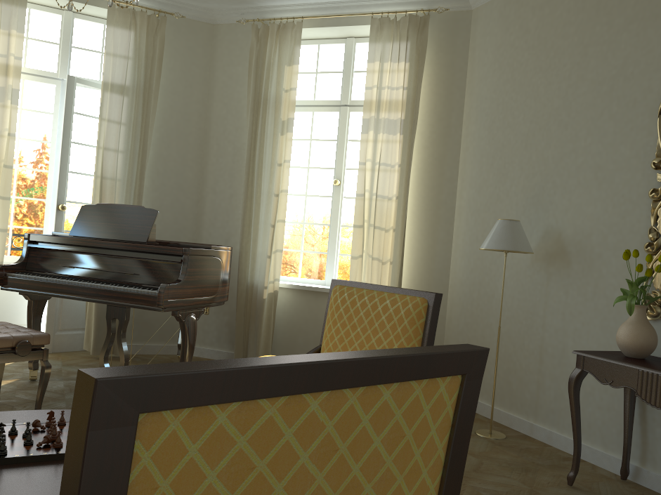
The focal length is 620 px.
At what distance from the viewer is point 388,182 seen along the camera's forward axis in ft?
18.5

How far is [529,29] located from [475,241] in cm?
174

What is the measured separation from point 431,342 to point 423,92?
3.72m

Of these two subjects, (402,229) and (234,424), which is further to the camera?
(402,229)

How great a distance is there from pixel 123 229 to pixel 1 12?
2.63m

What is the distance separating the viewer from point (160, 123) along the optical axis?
6374 mm

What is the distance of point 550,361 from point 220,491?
13.5 feet

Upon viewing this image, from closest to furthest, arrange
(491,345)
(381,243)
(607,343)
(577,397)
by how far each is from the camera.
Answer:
(577,397)
(607,343)
(491,345)
(381,243)

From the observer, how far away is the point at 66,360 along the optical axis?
18.9 ft

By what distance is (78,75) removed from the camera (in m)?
6.33

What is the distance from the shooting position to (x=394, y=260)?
5.62m

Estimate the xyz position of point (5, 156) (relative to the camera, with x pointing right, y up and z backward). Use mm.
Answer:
(-2953, 829, -5656)

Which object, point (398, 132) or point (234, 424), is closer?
point (234, 424)

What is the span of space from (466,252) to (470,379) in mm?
4512

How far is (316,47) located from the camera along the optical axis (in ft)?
21.3

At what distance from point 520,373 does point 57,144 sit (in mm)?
4906

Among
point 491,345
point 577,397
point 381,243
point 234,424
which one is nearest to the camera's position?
point 234,424

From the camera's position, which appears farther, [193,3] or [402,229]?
[193,3]

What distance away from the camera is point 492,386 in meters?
4.96

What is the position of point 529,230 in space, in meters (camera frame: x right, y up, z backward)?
(1.51, 0.13, -4.72)

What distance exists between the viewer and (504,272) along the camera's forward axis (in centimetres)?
447

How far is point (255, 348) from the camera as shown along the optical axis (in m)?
6.01

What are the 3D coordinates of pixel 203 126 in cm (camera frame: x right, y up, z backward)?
(-134, 128, -655)
